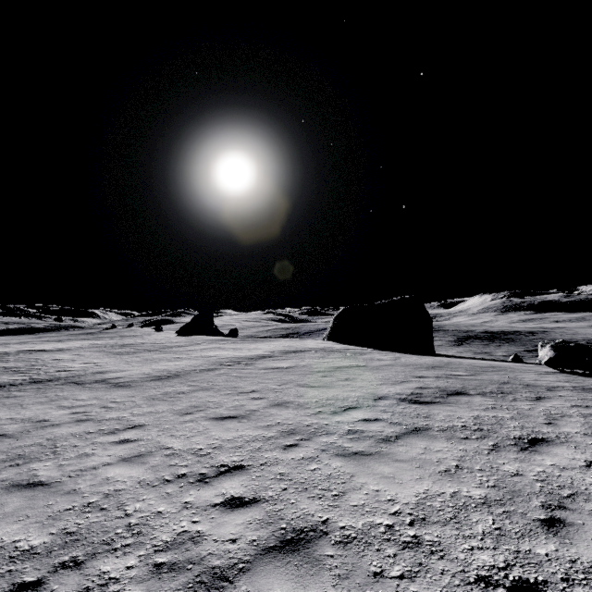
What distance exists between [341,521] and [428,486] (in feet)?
5.10

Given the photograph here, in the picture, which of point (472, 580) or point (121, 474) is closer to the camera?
point (472, 580)

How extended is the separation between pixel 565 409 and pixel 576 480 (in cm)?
439

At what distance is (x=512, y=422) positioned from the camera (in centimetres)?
682

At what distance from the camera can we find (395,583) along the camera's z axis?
283cm

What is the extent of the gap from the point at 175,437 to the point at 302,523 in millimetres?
4405

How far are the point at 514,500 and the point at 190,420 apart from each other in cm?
726

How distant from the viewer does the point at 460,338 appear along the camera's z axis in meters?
70.9

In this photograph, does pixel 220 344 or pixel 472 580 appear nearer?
pixel 472 580

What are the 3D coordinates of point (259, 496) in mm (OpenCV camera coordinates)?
(-543, 2976, 4398)

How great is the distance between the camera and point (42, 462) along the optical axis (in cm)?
599

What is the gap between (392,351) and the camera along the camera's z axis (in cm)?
2303

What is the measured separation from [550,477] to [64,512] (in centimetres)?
720

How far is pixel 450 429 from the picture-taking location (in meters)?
6.55

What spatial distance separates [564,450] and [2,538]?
28.7 feet

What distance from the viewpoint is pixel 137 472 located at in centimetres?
538

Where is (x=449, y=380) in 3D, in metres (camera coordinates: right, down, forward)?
(5.99, 3.31, 11.58)

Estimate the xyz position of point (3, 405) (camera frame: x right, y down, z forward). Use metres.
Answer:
(-10.90, 4.08, 11.02)

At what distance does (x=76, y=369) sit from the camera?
63.3 feet

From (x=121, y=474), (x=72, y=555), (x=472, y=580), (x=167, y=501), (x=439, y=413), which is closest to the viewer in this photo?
(x=472, y=580)

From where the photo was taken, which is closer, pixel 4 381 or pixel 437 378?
pixel 437 378

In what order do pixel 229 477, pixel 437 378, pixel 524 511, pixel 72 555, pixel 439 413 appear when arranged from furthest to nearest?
pixel 437 378
pixel 439 413
pixel 229 477
pixel 524 511
pixel 72 555

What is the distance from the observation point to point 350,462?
5.31 meters
